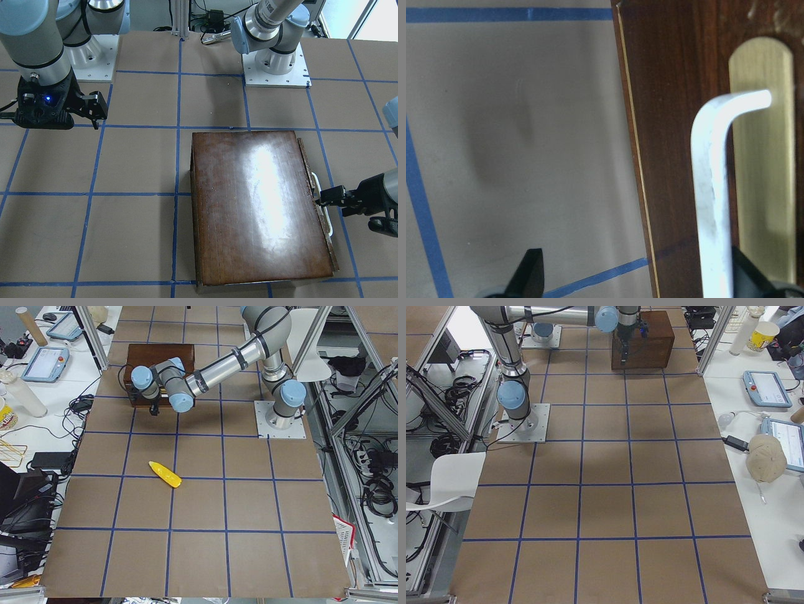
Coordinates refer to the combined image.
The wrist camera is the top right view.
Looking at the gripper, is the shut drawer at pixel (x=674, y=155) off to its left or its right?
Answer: right
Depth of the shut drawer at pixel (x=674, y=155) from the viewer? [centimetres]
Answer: 20.1
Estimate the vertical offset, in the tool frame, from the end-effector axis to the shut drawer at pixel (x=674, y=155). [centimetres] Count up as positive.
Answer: 4.9
